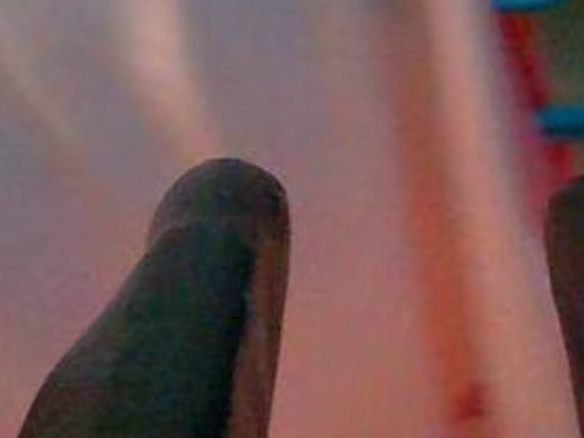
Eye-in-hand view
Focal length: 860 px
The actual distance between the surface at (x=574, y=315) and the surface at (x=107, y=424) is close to 2.1 in.
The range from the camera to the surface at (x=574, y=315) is 3.6 in.
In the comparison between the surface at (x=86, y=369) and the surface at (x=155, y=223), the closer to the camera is the surface at (x=86, y=369).
